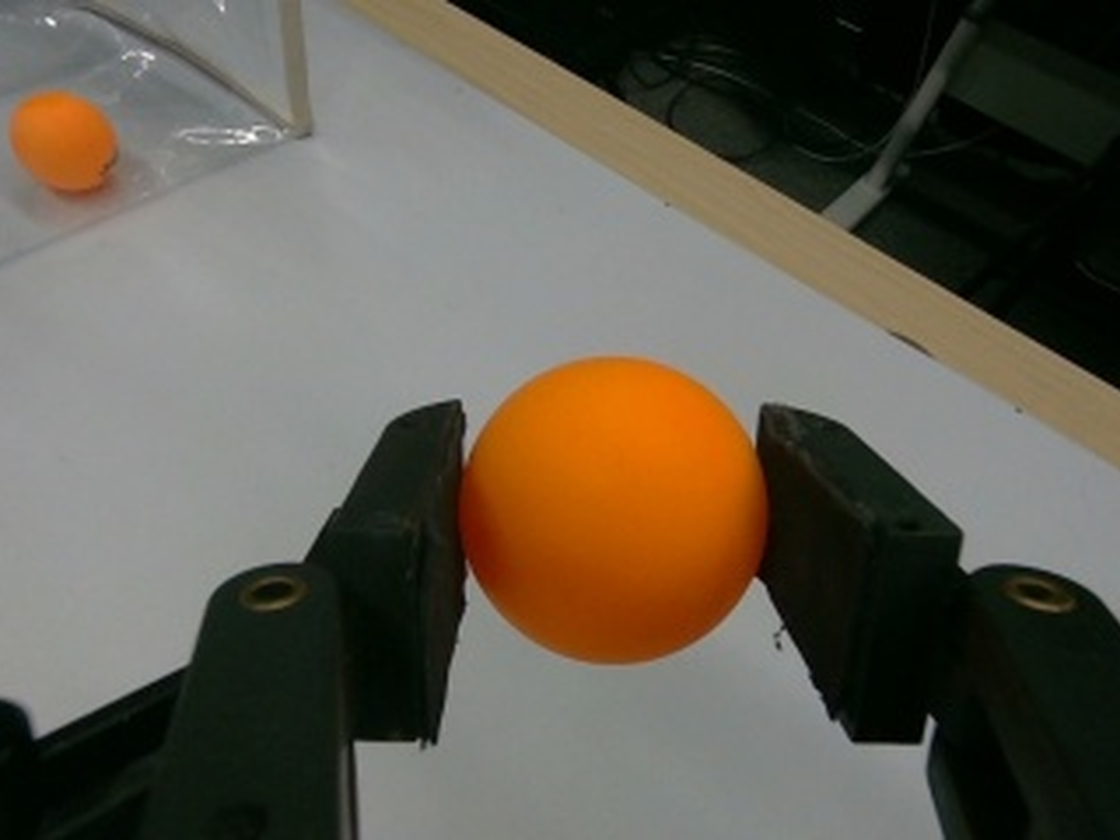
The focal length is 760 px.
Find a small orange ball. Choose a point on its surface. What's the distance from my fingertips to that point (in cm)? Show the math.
Where the fingertips would meet: at (608, 463), depth ≈ 11.2 cm
Small orange ball: at (61, 134), depth ≈ 31.4 cm
Forward = object depth − fingertip depth = 31.4 − 11.2 = 20.2 cm
Right of the fingertips ≈ -21.2 cm
Down from the fingertips ≈ -12.5 cm
Distance = √(forward² + right² + down²) = √(20.2² + (-21.2)² + (-12.5)²) = 31.8 cm
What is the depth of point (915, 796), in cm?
24.1
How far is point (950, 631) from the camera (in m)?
0.071
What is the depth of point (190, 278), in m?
0.321
